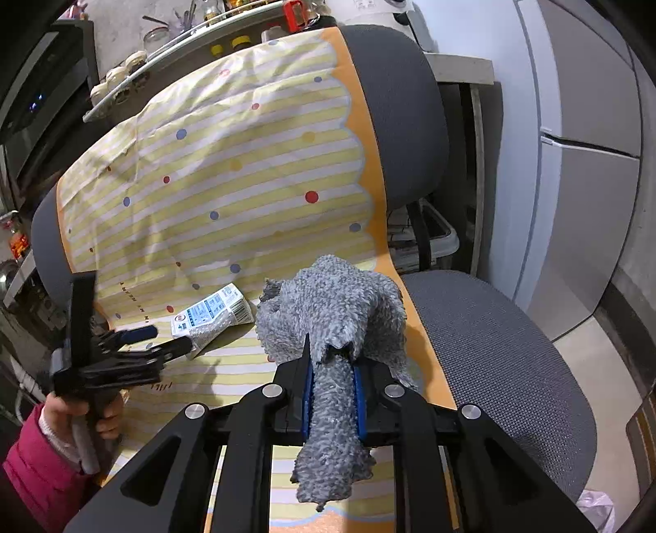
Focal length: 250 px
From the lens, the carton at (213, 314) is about 0.293 m away.
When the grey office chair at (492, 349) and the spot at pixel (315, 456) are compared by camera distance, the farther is the grey office chair at (492, 349).
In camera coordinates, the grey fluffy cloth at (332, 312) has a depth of 0.105 m.
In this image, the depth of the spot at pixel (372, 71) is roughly 0.224 m.
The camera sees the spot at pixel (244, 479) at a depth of 0.040 m.
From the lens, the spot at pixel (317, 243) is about 0.332 m away.
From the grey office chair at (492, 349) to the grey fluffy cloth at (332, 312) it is 0.179 m.
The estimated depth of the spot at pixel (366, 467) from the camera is 0.066 m.
